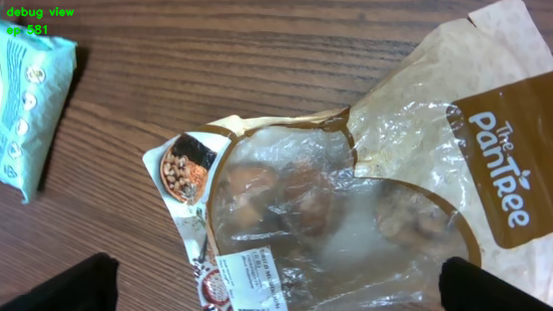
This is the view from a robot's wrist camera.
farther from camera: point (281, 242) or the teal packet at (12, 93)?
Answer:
The teal packet at (12, 93).
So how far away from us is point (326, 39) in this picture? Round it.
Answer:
Approximately 20 cm.
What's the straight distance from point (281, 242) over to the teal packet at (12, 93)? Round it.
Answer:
Approximately 22 cm.
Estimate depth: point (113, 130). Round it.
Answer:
Approximately 24 cm.
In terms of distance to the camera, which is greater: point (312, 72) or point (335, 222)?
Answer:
Point (312, 72).
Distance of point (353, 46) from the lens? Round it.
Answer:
Approximately 19 cm.
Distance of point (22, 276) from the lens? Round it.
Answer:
Approximately 27 cm.
